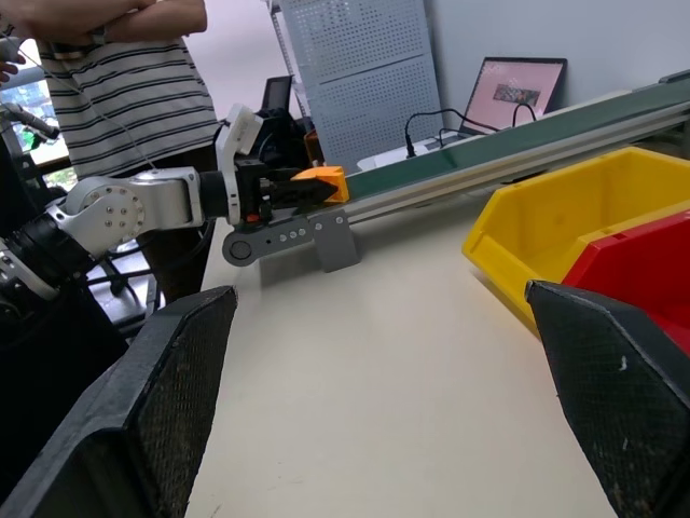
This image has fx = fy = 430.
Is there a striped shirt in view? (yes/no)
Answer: Yes
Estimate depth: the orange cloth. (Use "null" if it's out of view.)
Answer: null
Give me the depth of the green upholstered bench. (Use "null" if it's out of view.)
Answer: null
